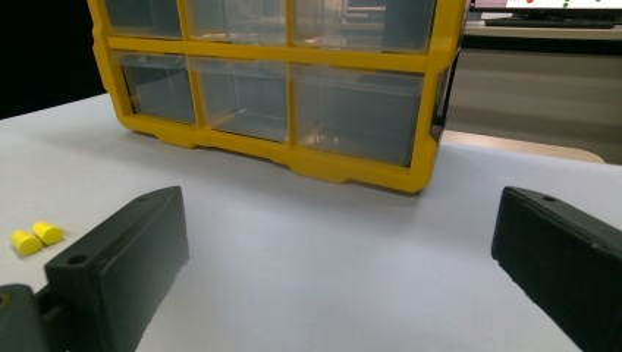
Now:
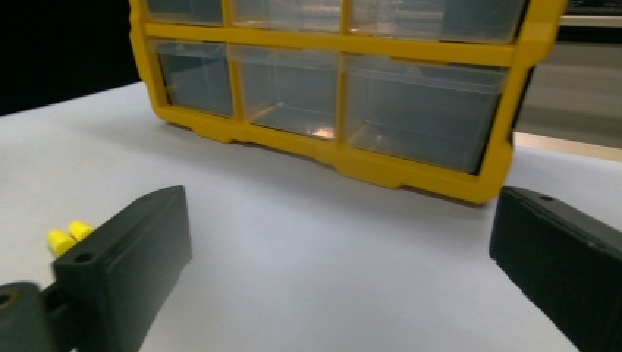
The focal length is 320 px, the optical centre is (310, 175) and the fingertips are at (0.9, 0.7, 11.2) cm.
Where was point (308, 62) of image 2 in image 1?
[260, 71]
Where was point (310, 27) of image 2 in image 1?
[261, 40]
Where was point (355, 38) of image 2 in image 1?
[298, 50]
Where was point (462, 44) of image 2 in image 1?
[387, 54]
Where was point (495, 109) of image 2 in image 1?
[417, 109]
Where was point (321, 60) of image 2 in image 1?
[271, 69]
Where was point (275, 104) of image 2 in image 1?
[236, 111]
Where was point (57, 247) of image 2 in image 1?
[20, 246]
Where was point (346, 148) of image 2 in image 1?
[298, 149]
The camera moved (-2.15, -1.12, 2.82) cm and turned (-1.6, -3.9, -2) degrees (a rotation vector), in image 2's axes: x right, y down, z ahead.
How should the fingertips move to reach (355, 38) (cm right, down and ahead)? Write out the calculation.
In image 1: (298, 50)
Lens distortion: small
With the camera's turn undone = (298, 50) rotated by (1.6, 3.9, 2) degrees = (324, 40)
Shift in x = 324 - 355 = -31 px
Pixels from centre = 324 - 310 = 14 px
Depth = (focal length × move right - pixels from centre × move ahead) / shift = (320 × (-2.15) - 14 × 2.82) / (-31) = (-688 - 39.48) / (-31) = -727.48 / (-31) = 23.5 cm
Right of the camera = (x - centre x) × depth / focal length = (355 - 310) × 23.5 / 320 = 3.3 cm
Down from the camera = (y - centre y) × depth / focal length = (38 - 175) × 23.5 / 320 = -10.1 cm
From the fingertips = (right, down, depth) - fingertips = (3.3, -10.1, 23.5) - (0.9, 0.7, 11.2) = (2.4, -10.8, 12.3) cm
Would the fingertips close on that exact spot? no
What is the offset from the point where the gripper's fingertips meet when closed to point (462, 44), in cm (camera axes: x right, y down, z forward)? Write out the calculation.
In image 1: (387, 54)
Lens distortion: small
With the camera's turn undone = (387, 54) rotated by (1.6, 3.9, 2) degrees = (416, 44)
Shift in x = 416 - 462 = -46 px
Pixels from centre = 416 - 310 = 106 px
Depth = (focal length × move right - pixels from centre × move ahead) / shift = (320 × (-2.15) - 106 × 2.82) / (-46) = (-688 - 298.92) / (-46) = -986.92 / (-46) = 21.5 cm
Right of the camera = (x - centre x) × depth / focal length = (462 - 310) × 21.5 / 320 = 10.2 cm
Down from the camera = (y - centre y) × depth / focal length = (44 - 175) × 21.5 / 320 = -8.8 cm
From the fingertips = (right, down, depth) - fingertips = (10.2, -8.8, 21.5) - (0.9, 0.7, 11.2) = (9.3, -9.5, 10.3) cm
Would the fingertips close on that exact spot? no
